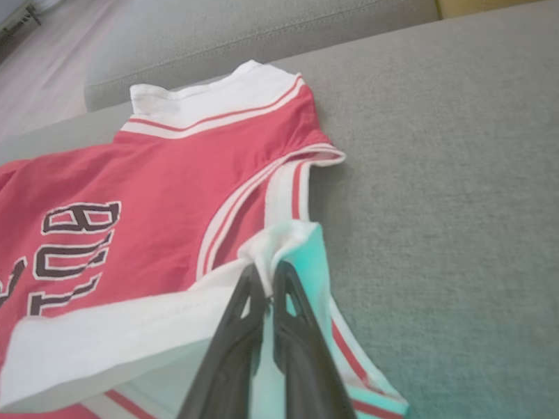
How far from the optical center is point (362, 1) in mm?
455

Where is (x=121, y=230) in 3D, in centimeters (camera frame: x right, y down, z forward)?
(-9.5, 1.2, 20.1)

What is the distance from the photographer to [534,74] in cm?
21.5

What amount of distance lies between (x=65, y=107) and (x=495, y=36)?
1597 mm

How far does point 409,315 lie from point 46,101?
185.1cm

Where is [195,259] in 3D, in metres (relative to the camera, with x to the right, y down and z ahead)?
(-0.044, 0.026, 0.176)

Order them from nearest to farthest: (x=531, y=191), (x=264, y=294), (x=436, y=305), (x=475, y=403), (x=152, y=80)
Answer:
(x=264, y=294)
(x=475, y=403)
(x=436, y=305)
(x=531, y=191)
(x=152, y=80)

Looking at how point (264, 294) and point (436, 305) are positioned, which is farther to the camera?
point (436, 305)

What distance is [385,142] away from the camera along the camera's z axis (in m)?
0.206

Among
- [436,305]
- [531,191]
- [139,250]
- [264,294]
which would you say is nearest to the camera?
[264,294]

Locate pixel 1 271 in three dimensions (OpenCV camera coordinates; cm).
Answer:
(-19.4, 4.3, 22.4)

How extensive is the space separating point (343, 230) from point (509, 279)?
7.2 cm

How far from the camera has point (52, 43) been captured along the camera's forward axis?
7.010 feet

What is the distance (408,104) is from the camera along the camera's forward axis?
22.5 centimetres

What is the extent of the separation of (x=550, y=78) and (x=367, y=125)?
0.353ft

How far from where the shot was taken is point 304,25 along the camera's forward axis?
466 mm

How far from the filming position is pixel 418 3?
462mm

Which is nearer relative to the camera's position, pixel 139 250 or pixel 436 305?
pixel 436 305

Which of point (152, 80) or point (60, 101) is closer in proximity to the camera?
point (152, 80)

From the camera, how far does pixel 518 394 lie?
11.4cm

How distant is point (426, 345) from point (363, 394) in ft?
0.109

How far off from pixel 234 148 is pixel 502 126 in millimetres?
154

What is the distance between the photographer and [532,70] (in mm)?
218
